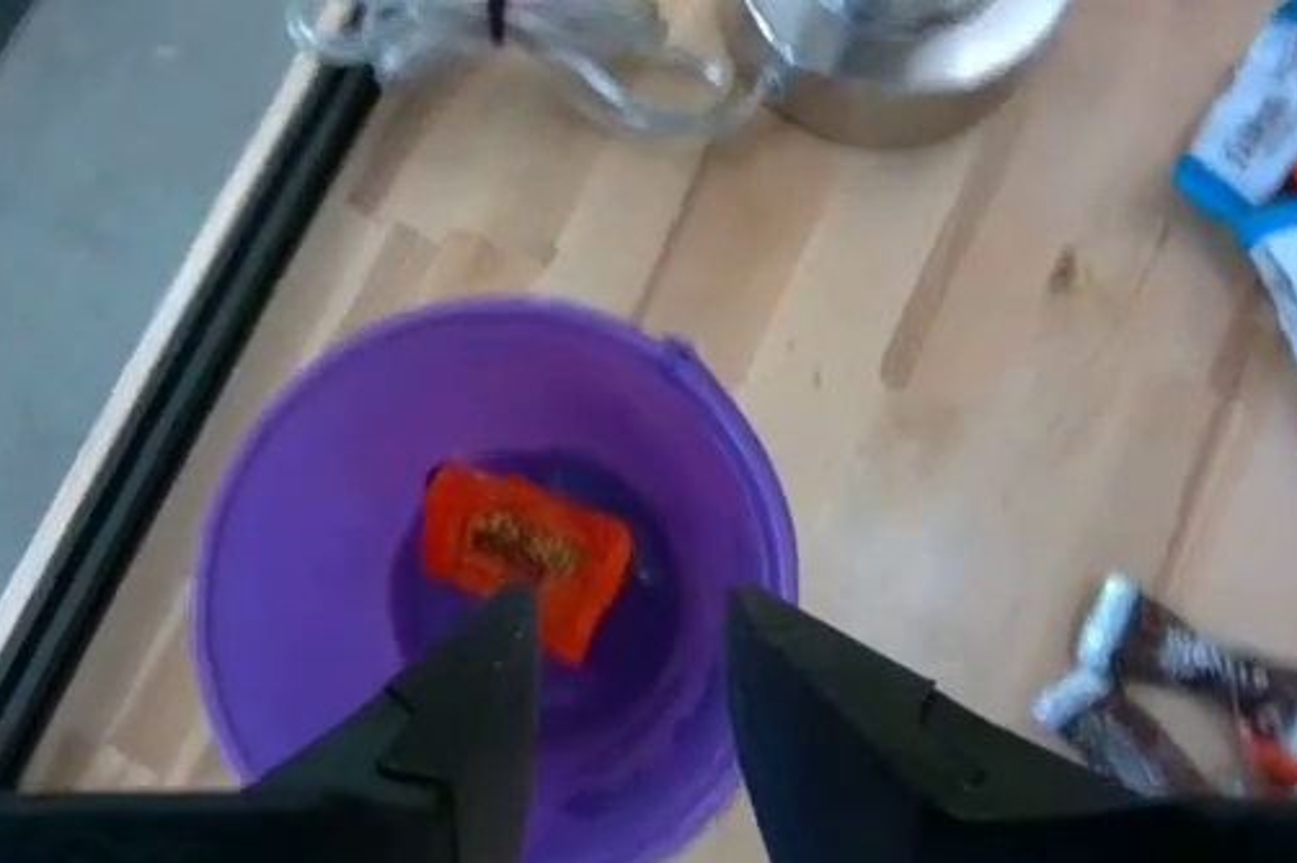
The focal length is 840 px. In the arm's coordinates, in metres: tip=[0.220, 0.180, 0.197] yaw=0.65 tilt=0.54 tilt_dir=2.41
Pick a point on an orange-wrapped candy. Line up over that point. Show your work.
Orange-wrapped candy: at (512, 533)
Going straight down, the gripper lands at: (649, 624)
Offset right in the picture ≈ -0.048 m
Offset up in the picture ≈ 0.031 m
Picture right, in the arm's axes = (cos(yaw), sin(yaw)) = (cos(0.65), sin(0.65)) = (0.796, 0.605)
Picture up, in the arm's axes = (-sin(yaw), cos(yaw)) = (-0.605, 0.796)
Move = offset right · picture right + offset up · picture up = -0.048 · (0.796, 0.605) + 0.031 · (-0.605, 0.796) = (-0.057, -0.004) m
Target = tip + move = (0.220, 0.180) + (-0.057, -0.004) = (0.163, 0.176) m
Length of the move = √((-0.057)² + (-0.004)²) = 0.057 m
Already lined up (within 0.02 m)? 0.057 ≥ 0.02, so no
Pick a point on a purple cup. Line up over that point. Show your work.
Purple cup: at (518, 386)
Going straight down, the gripper lands at: (649, 624)
Offset right in the picture ≈ -0.038 m
Offset up in the picture ≈ 0.072 m
Picture right, in the arm's axes = (cos(yaw), sin(yaw)) = (cos(0.65), sin(0.65)) = (0.796, 0.605)
Picture up, in the arm's axes = (-sin(yaw), cos(yaw)) = (-0.605, 0.796)
Move = offset right · picture right + offset up · picture up = -0.038 · (0.796, 0.605) + 0.072 · (-0.605, 0.796) = (-0.074, 0.034) m
Target = tip + move = (0.220, 0.180) + (-0.074, 0.034) = (0.146, 0.214) m
Length of the move = √((-0.074)² + 0.034²) = 0.081 m
Already lined up (within 0.02 m)? 0.081 ≥ 0.02, so no
